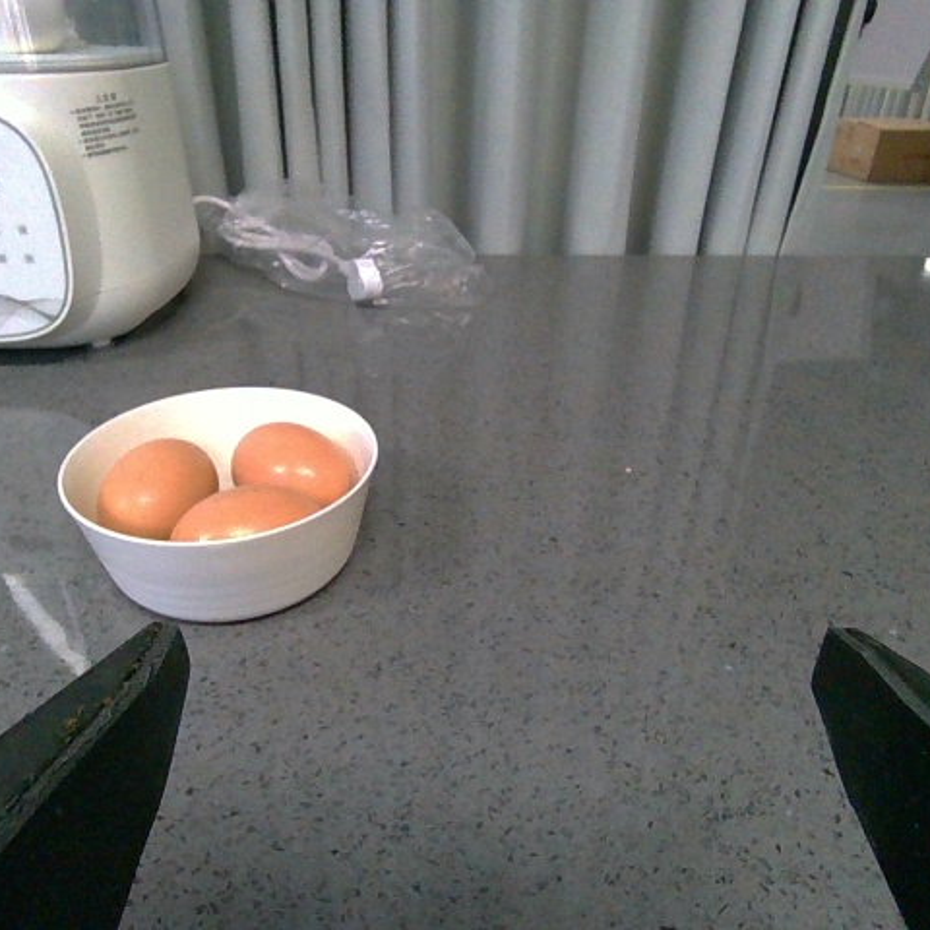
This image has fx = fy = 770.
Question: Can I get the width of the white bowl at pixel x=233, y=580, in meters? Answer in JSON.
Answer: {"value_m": 0.104}

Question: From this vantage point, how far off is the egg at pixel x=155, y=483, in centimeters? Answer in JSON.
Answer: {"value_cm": 28.6}

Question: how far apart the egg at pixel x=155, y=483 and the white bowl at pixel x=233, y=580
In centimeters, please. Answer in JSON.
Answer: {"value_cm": 5.7}

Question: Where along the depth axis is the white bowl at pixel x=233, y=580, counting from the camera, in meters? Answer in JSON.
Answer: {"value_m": 0.256}

